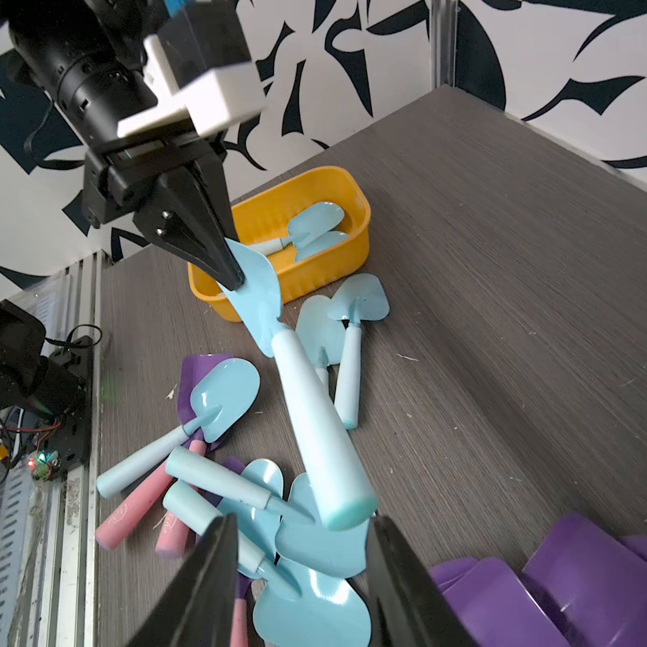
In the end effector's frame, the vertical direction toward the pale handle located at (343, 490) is down.
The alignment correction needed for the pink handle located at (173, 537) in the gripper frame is 12.2 centimetres to the left and 21.7 centimetres down.
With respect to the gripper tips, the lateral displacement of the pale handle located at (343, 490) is 1.2 centimetres to the right.
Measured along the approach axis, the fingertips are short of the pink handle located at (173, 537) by 15.0 centimetres.
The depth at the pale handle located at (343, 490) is 13.2 centimetres.
